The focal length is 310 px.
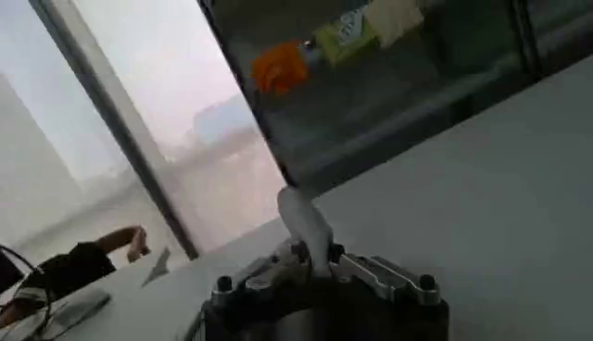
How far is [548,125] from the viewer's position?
44.6cm

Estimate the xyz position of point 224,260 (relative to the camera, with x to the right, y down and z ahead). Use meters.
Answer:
(-0.127, 0.151, 0.534)

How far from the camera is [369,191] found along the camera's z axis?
0.53 meters

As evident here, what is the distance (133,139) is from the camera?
162.4 cm

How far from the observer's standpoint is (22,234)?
1.68 meters

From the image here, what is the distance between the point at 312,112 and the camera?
147.4cm

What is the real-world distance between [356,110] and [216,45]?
76.8 cm

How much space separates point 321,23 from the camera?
143.1cm

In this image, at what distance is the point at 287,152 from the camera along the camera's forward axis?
1.48m

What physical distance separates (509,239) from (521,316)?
0.09 meters

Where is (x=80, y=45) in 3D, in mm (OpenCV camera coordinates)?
(-1080, -638, 1505)

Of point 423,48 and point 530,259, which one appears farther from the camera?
point 423,48

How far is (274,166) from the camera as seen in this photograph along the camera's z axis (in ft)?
5.58

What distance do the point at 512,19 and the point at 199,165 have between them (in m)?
1.50

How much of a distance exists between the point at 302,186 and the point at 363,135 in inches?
19.01

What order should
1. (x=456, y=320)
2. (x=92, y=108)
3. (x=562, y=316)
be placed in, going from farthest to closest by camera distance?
(x=92, y=108)
(x=456, y=320)
(x=562, y=316)

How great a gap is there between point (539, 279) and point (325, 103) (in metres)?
1.31

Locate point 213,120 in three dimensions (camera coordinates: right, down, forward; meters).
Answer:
(-0.445, -0.284, 1.622)

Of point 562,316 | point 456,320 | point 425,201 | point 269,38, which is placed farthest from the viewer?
point 269,38

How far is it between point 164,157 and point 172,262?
0.64 metres

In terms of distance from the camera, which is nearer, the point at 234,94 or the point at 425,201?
the point at 425,201

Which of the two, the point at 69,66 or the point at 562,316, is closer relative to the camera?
the point at 562,316

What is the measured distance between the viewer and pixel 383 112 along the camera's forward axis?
1350 millimetres
